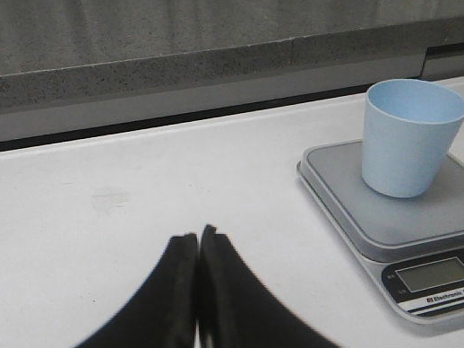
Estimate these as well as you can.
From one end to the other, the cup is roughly 10.1 cm.
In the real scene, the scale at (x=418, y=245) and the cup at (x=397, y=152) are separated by 7.4 cm, point to point.
